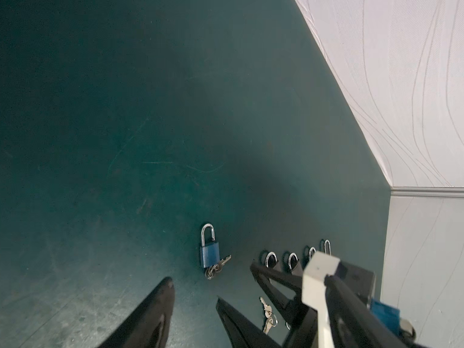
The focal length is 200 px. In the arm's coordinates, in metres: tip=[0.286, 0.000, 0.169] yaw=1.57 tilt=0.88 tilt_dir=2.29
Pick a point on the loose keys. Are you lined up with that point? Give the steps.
Loose keys: pixel (270, 317)
Going straight down, the gripper lands at: (142, 233)
Error right in the image ≈ 0.197 m
Error up in the image ≈ -0.156 m
Image right, in the arm's axes = (cos(yaw), sin(yaw)) = (cos(1.57), sin(1.57)) = (0.001, 1.000)
Image up, in the arm's axes = (-sin(yaw), cos(yaw)) = (-1.000, 0.001)
Move = error right × image right + error up × image up = 0.197 × (0.001, 1.000) + (-0.156) × (-1.000, 0.001) = (0.156, 0.197) m
Target = tip + move = (0.286, 0.000) + (0.156, 0.197) = (0.442, 0.197) m
Distance to move = √(0.156² + 0.197²) = 0.251 m
Lined up (within 0.02 m)? 0.251 ≥ 0.02, so no
